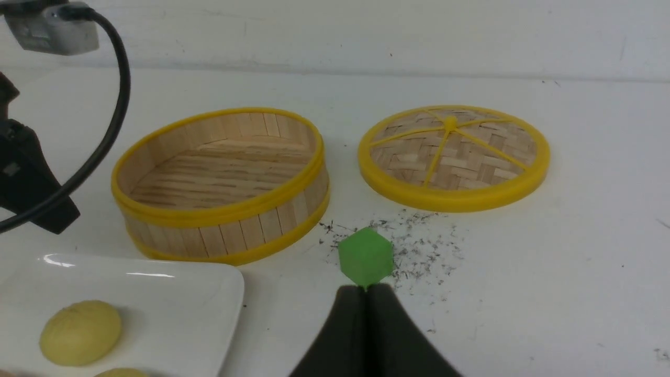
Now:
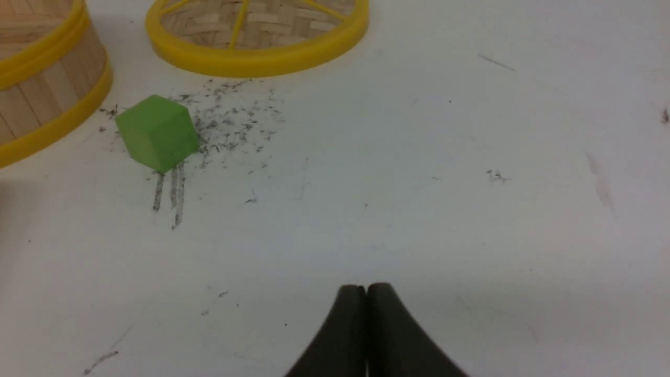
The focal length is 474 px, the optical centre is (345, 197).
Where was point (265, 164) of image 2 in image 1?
[444, 298]
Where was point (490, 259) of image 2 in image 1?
out of view
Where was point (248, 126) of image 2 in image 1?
[432, 259]
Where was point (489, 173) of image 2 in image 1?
[656, 351]
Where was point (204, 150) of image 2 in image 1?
[396, 274]
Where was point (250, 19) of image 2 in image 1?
[443, 162]
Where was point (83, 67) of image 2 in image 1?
[316, 193]
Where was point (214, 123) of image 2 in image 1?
[405, 251]
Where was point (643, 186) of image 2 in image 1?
out of view
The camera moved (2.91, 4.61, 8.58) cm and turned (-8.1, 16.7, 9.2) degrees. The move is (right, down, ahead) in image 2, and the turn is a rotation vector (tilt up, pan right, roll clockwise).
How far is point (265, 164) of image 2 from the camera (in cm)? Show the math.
Same point in image 1: (444, 298)
Lens distortion: small
With the camera's turn undone = (444, 298) rotated by (8.1, -16.7, -9.2) degrees = (313, 223)
Parallax in y = 223 - 164 = 59 px
Pixels from centre = 223 - 197 = 26 px
Depth = (focal length × move down - pixels from centre × move ahead) / parallax = (474 × 4.61 - 26 × 8.58) / 59 = (2185.14 - 223.08) / 59 = 1962.06 / 59 = 33.3 cm
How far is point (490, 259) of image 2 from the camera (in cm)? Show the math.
Same point in image 1: out of view, so can't triangulate
Estimated depth ≈ 27.5 cm
